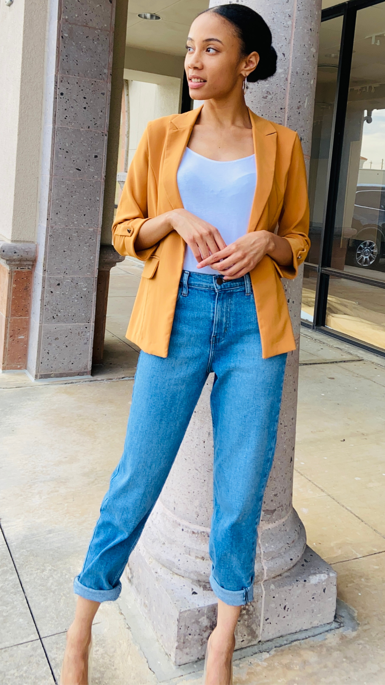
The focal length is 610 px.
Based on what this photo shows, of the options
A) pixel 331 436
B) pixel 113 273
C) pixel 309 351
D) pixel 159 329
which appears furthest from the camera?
pixel 113 273

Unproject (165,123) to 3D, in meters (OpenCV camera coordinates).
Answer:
(-0.08, -0.62, 1.74)

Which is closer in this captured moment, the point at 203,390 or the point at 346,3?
the point at 203,390

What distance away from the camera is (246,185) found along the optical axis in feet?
5.45

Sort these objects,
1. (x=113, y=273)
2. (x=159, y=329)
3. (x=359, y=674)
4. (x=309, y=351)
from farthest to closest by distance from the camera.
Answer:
(x=113, y=273), (x=309, y=351), (x=359, y=674), (x=159, y=329)

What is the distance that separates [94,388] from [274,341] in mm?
3257

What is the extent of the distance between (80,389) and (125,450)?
3.01 m

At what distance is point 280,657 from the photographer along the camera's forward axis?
2.13 m

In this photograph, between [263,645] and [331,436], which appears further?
[331,436]

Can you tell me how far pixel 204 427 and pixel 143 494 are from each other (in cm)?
49

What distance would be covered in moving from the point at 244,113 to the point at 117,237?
0.52 m

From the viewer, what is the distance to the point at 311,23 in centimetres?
209

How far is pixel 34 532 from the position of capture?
2801 mm

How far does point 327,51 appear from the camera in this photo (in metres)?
7.12

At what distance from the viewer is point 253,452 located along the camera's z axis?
1.74m

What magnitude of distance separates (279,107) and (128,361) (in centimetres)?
367

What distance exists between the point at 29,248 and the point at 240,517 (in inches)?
135

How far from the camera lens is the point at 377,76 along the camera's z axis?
258 inches

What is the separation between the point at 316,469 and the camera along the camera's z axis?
3.67m

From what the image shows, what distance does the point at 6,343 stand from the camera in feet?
16.2

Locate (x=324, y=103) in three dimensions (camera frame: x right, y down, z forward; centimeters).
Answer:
(157, -283, 728)

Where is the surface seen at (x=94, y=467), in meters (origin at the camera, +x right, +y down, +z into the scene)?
(-0.55, 0.70, 3.47)
